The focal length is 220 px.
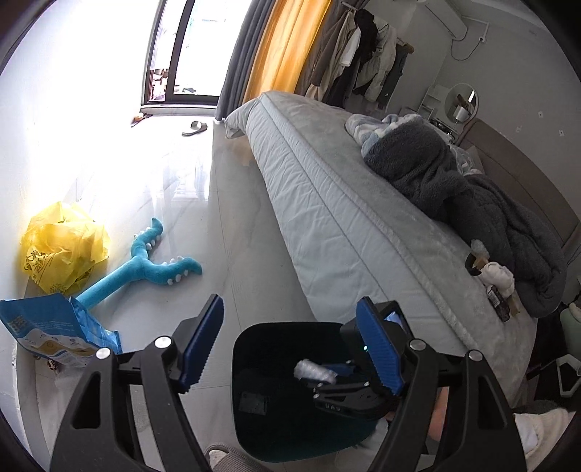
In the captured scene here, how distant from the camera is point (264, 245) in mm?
834

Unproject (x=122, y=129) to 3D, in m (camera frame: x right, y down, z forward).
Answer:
(-1.200, -0.804, 1.122)

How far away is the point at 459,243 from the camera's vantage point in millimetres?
403

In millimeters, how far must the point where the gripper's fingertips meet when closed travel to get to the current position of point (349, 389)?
154

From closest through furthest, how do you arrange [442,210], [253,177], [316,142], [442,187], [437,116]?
[442,187]
[442,210]
[316,142]
[253,177]
[437,116]

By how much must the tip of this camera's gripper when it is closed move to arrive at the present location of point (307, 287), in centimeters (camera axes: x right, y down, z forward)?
(4.2, 6.9, 36.8)

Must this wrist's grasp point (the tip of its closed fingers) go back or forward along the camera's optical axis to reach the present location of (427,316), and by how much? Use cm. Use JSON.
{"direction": "forward", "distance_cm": 12.3}

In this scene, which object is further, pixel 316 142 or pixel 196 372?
pixel 316 142

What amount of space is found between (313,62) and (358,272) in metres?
1.802

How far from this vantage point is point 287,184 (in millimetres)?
589

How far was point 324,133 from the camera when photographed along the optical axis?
22.94 inches

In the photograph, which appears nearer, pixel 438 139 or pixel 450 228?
pixel 438 139

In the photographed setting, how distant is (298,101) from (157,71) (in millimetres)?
1630

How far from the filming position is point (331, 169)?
18.28 inches

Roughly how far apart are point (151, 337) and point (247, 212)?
24.48 inches

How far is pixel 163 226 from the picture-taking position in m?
0.741

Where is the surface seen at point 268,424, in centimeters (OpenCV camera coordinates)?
(-4.9, 43.5, 39.7)

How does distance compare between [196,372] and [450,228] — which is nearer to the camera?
[196,372]

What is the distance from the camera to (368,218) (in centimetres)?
37.4

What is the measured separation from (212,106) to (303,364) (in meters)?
2.063

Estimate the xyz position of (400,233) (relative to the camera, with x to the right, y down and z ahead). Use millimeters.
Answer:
(182, -13, 333)

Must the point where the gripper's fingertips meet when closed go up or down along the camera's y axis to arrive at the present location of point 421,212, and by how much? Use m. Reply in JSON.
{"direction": "up", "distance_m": 0.093}

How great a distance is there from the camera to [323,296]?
1.447 feet

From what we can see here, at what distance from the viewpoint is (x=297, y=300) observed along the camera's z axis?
2.313 feet

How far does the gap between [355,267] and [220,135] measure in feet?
4.753

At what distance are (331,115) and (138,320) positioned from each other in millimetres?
992

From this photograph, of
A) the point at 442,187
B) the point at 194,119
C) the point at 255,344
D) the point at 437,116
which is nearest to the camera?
the point at 255,344
